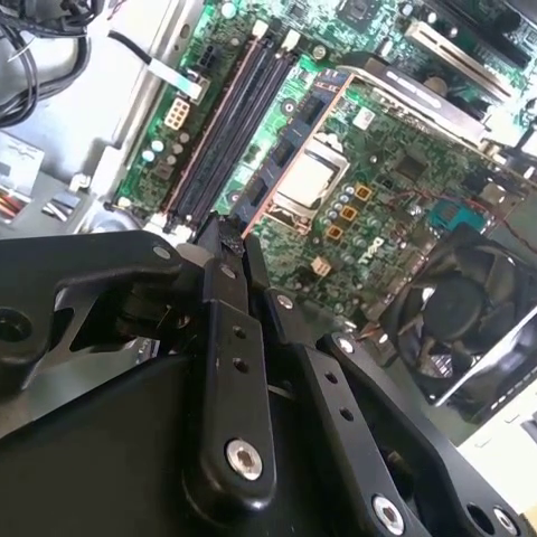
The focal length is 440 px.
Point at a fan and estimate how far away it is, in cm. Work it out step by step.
Position in the image: (467, 319)
Edges: (414, 378), (526, 266)
Apparent size = √((526 - 414)² + (378 - 266)²) = 158 px
Real size ≈ 9.2 cm
Depth = focal length · real size / apparent size = 440 · 9.2 / 158 = 25.6 cm
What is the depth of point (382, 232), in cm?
35.5
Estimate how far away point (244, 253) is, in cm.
14.7
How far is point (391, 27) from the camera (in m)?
0.285
